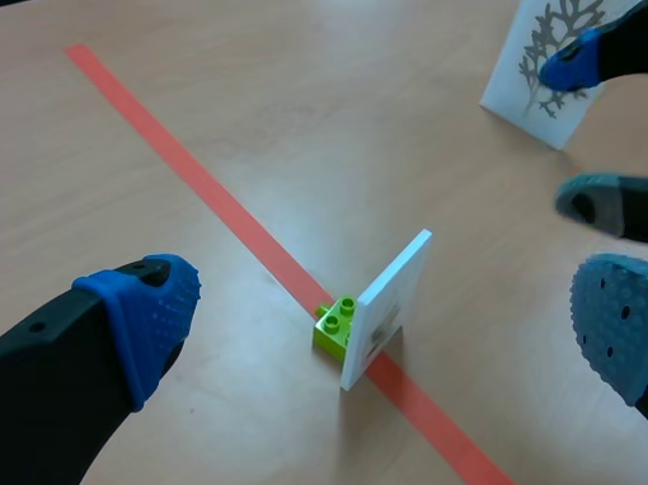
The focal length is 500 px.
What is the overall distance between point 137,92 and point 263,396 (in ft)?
0.937

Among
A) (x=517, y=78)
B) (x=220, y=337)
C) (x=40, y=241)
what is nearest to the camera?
(x=220, y=337)

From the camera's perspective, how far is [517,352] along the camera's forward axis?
313 millimetres

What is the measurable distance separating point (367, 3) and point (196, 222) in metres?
0.351

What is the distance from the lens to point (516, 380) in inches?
11.86

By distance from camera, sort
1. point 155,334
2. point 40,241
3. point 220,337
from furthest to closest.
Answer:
point 40,241 → point 220,337 → point 155,334

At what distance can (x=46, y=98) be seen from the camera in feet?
1.352

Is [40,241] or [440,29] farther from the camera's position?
[440,29]

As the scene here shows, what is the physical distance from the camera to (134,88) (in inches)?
16.88

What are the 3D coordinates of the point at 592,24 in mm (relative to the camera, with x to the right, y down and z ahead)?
(205, -166, 372)

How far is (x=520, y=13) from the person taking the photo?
1.322 feet

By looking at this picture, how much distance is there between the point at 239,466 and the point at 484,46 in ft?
1.566

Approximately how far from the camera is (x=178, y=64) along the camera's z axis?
0.455m

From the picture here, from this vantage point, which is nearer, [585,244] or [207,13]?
[585,244]

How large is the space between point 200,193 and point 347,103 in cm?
16.2

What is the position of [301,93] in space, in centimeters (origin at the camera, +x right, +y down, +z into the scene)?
(-1.9, -13.2, 44.7)

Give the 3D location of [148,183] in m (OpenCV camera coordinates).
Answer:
(-0.127, -0.043, 0.368)

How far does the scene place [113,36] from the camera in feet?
1.541

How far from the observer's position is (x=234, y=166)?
0.385m

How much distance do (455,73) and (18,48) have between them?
0.399 m

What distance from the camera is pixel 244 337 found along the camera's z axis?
0.303 m

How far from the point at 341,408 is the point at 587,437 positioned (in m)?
0.147

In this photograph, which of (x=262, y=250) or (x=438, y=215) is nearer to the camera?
(x=262, y=250)
